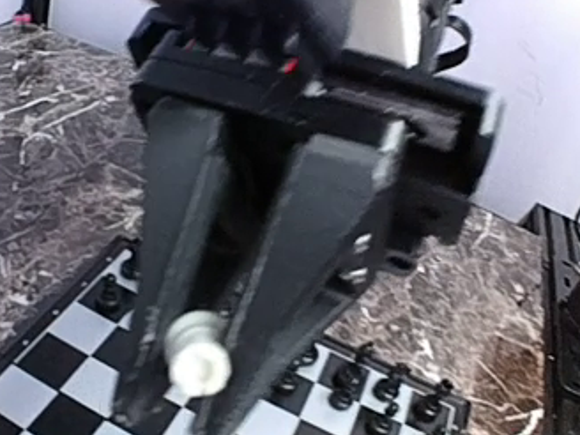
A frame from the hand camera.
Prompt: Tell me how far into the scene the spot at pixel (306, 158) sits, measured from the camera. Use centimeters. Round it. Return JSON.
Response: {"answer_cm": 14}

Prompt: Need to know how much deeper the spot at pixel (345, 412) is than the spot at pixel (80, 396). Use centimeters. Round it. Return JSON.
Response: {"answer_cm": 5}

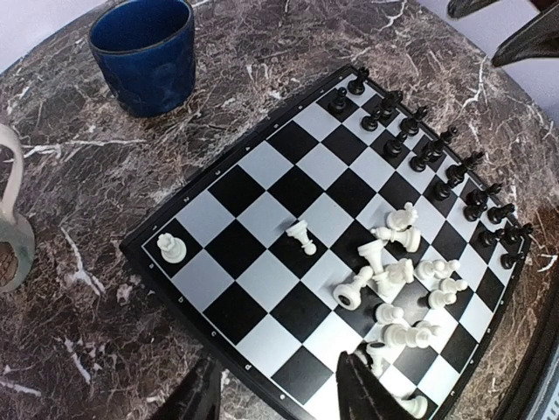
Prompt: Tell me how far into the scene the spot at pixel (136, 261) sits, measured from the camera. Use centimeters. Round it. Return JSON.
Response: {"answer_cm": 20}

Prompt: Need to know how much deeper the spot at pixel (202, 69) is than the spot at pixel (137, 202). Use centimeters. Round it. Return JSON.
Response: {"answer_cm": 6}

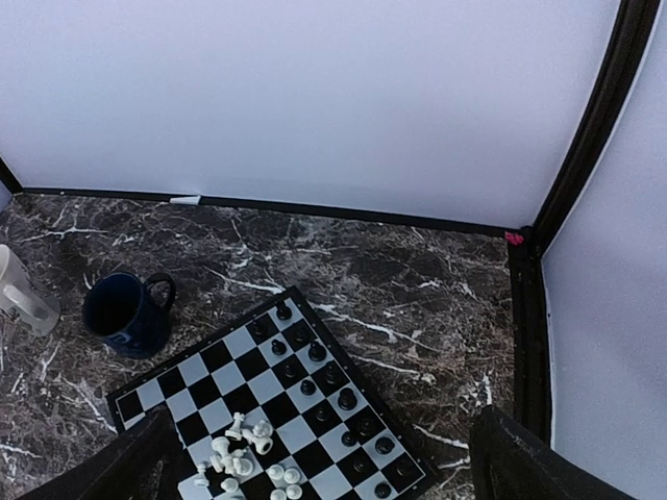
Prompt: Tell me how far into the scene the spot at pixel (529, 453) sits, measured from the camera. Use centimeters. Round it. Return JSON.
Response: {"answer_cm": 6}

